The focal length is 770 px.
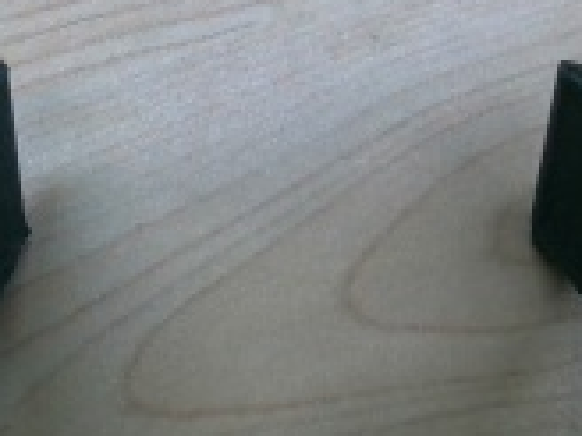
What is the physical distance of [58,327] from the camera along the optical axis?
98mm

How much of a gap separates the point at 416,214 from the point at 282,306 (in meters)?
0.023

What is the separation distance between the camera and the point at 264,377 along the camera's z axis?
99 mm

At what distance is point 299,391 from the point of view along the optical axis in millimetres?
98

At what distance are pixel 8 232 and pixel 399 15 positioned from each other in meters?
0.067

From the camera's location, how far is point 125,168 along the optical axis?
106 mm

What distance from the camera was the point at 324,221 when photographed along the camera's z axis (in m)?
0.106

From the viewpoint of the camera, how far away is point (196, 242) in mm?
104

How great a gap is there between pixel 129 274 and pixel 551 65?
0.227 feet

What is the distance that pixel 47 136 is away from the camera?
107 millimetres

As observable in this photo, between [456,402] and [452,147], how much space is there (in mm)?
35

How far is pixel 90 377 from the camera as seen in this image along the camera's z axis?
0.097 metres

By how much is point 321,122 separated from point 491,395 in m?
0.043

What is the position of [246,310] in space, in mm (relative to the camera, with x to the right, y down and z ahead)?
(-6, 12, 101)

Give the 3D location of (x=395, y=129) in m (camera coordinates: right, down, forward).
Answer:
(0.015, -0.013, 0.112)

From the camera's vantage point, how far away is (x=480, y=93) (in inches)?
4.51

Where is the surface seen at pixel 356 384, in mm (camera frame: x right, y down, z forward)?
(8, 21, 99)
